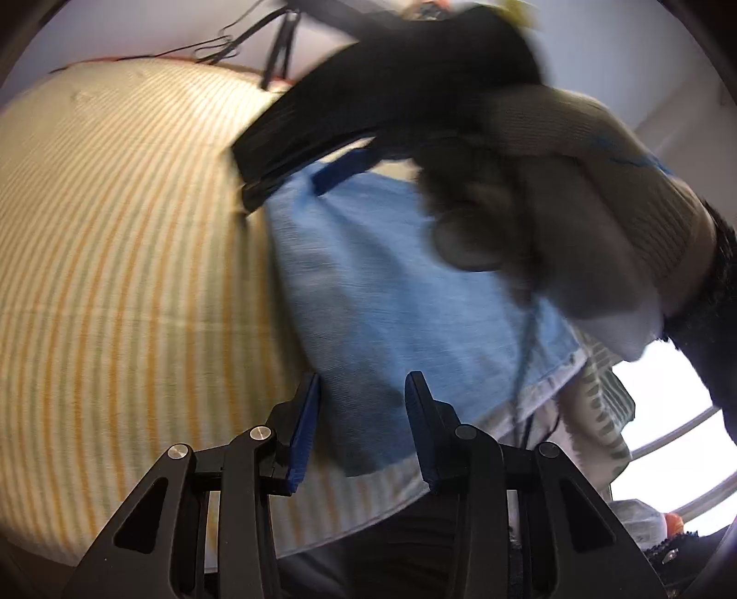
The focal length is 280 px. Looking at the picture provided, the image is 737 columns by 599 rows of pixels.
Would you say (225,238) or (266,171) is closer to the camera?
(266,171)

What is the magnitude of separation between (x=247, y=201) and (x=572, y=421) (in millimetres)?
859

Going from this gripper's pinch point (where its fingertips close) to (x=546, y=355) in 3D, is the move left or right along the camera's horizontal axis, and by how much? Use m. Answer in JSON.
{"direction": "right", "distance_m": 0.226}

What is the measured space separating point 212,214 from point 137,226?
5.5 centimetres

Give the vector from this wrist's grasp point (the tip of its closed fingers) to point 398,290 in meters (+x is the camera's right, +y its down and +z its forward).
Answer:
(0.021, -0.043, 0.052)

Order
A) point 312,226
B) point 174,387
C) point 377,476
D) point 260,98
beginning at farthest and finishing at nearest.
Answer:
point 260,98 > point 312,226 > point 377,476 > point 174,387

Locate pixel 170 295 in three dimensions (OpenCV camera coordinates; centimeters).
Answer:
(-10.4, -0.5, 12.6)

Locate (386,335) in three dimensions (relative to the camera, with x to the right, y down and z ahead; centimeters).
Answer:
(1.1, 1.7, 15.6)

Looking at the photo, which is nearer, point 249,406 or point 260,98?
point 249,406

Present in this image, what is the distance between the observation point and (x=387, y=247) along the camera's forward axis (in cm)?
20.5

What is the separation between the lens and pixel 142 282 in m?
0.119

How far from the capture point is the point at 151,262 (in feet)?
0.419

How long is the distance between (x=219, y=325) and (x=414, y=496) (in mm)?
149

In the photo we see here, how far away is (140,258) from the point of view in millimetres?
125

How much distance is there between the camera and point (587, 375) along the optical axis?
1.817ft

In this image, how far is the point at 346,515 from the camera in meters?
0.117

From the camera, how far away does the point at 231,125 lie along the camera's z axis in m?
0.239

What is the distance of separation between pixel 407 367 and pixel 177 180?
0.690 feet

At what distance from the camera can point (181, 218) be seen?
0.154m

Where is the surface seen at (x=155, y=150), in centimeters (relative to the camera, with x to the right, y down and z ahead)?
(-18.0, -13.1, 16.7)

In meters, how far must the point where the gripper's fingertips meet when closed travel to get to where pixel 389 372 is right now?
0.018

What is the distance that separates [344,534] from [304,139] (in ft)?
0.583

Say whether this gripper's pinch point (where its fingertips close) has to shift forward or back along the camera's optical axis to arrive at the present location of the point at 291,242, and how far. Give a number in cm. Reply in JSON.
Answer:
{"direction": "forward", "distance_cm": 3.1}

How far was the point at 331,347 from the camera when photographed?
0.134 metres

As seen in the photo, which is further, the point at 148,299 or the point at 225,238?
the point at 225,238

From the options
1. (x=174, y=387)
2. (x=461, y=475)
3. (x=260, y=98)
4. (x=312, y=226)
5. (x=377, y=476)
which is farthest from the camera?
(x=260, y=98)
